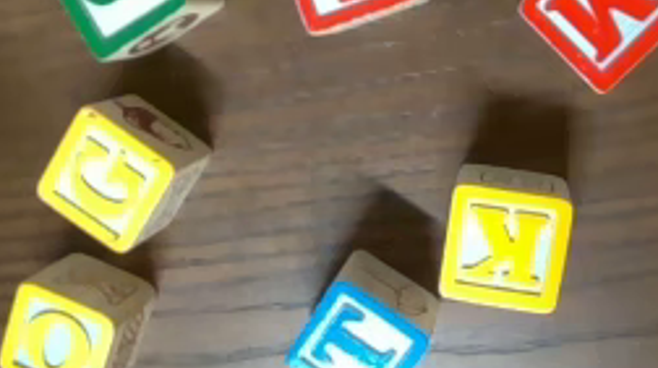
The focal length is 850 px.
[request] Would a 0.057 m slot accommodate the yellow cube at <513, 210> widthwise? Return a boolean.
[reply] True
